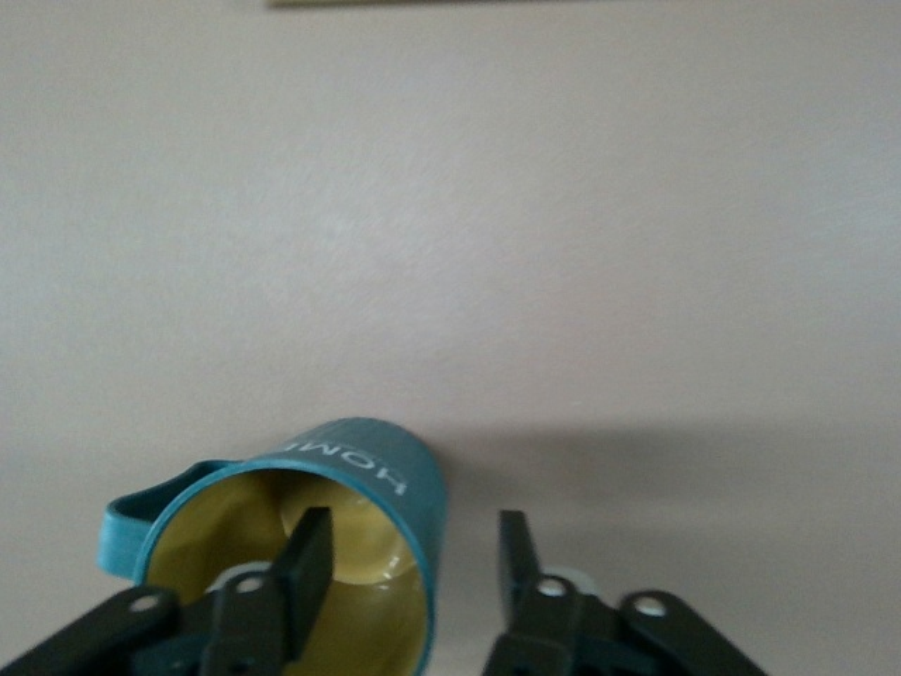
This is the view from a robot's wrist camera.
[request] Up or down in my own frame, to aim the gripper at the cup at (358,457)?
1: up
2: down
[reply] 1
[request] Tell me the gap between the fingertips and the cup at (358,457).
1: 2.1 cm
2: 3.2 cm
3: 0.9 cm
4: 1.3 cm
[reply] 2
